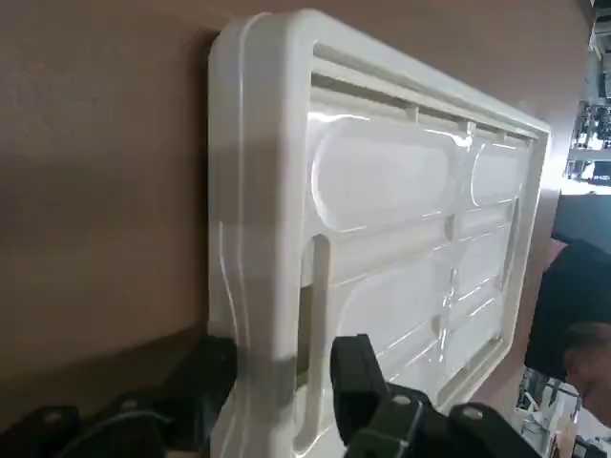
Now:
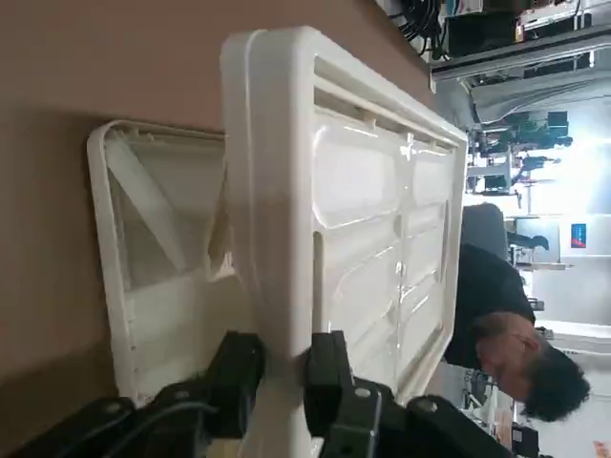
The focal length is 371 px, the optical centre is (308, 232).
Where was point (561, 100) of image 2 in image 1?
out of view
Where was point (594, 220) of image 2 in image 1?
out of view
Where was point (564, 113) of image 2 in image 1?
out of view
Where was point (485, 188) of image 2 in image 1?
[593, 175]
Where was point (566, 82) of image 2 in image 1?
out of view
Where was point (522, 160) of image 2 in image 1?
out of view
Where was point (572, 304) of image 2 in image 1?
out of view
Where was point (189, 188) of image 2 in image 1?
hidden
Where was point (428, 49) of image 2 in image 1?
out of view
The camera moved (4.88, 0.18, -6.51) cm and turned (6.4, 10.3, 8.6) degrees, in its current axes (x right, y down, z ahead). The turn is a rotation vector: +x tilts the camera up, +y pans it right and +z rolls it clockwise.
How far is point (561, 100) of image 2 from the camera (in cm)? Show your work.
Match in image 1: out of view, so can't triangulate
Estimated depth ≈ 614.5 cm
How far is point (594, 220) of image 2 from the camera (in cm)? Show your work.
Match in image 1: out of view, so can't triangulate
Estimated depth ≈ 570.0 cm
